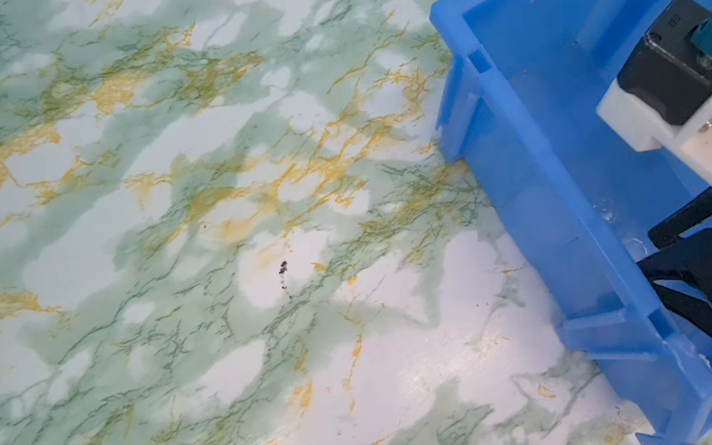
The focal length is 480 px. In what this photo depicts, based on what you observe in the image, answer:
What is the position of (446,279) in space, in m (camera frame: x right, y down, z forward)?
(0.060, 0.033, 0.305)

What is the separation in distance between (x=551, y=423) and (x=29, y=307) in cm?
31.2

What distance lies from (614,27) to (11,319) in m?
0.41

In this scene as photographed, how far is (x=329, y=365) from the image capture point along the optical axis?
293mm

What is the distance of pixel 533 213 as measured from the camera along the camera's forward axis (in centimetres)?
25.7

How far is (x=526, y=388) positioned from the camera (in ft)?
0.95

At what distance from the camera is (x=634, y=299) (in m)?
0.20

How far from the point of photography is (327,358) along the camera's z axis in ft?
0.96

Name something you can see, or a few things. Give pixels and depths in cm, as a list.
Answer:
- bin (525, 155): 21.3 cm

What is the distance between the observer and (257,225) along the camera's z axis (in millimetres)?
313

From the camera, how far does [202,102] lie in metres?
0.33

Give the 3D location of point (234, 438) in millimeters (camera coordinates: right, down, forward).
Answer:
(-66, 114, 285)

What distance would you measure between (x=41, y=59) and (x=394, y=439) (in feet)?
1.05

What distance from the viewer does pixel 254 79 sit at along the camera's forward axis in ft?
1.11

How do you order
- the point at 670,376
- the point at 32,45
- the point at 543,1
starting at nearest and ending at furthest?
the point at 670,376
the point at 543,1
the point at 32,45

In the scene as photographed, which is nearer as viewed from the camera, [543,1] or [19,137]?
[543,1]

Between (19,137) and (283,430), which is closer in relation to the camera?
(283,430)

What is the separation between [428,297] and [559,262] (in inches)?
3.27
